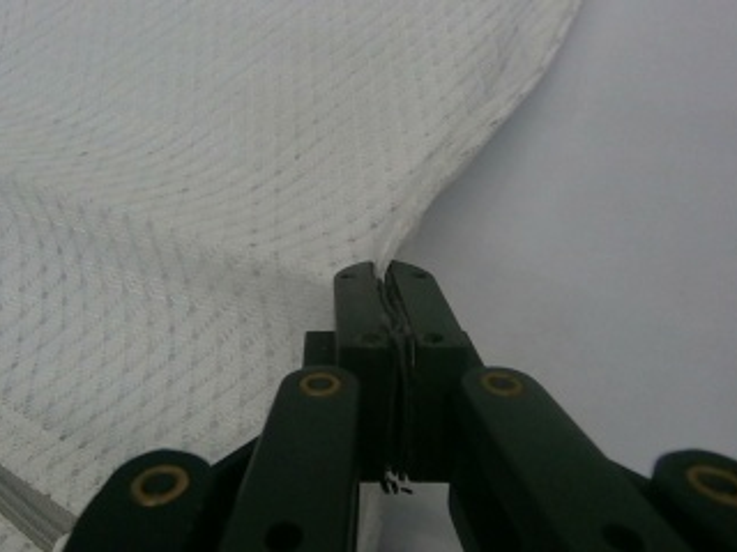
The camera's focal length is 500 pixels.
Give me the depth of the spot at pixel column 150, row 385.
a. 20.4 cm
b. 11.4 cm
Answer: b
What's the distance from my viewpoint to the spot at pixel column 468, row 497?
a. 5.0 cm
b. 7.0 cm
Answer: b
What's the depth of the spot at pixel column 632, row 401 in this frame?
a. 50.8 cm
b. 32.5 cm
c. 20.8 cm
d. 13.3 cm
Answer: d
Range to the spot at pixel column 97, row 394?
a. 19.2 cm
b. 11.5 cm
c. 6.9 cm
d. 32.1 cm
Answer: b
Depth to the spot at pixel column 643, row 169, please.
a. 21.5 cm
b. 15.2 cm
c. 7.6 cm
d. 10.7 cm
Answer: b
